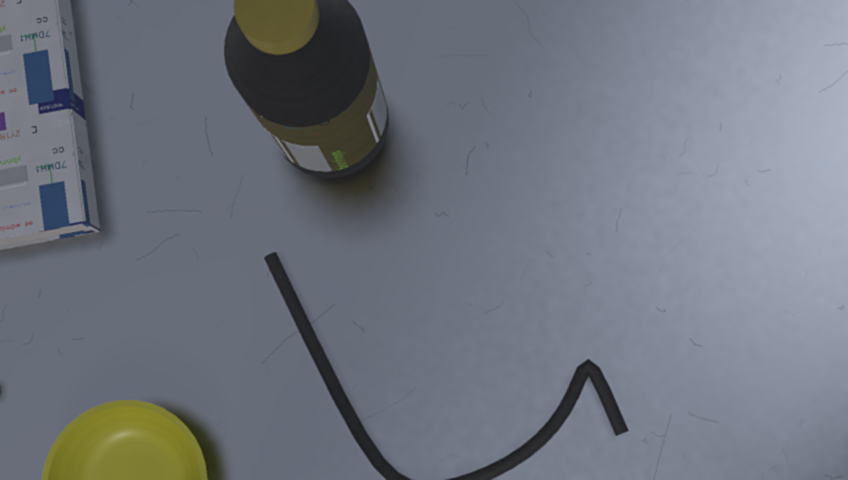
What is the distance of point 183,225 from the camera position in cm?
60.4

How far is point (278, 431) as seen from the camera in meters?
0.583

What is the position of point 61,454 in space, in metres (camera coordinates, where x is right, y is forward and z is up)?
(-0.169, 0.570, -0.100)

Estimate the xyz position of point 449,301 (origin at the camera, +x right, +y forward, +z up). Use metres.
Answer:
(0.012, 0.590, -0.030)

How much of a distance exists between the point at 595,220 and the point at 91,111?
25.8 centimetres

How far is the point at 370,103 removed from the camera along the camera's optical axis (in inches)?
21.17

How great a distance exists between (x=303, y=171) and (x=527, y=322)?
5.22 inches

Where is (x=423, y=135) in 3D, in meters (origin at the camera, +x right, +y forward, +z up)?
(0.000, 0.605, 0.052)

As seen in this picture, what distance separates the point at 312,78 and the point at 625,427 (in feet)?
0.732

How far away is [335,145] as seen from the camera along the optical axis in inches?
21.54

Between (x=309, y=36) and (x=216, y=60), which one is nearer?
(x=309, y=36)

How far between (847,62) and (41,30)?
1.302 feet

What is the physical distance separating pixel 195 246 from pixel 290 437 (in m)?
0.105

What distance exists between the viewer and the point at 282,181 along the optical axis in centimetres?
60.5

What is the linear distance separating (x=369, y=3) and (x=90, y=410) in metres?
0.242

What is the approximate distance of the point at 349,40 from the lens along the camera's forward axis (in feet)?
1.599

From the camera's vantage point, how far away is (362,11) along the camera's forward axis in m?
0.618

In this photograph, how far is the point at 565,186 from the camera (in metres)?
0.596

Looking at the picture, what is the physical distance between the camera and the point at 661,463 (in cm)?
57.1

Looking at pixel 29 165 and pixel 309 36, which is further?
pixel 29 165
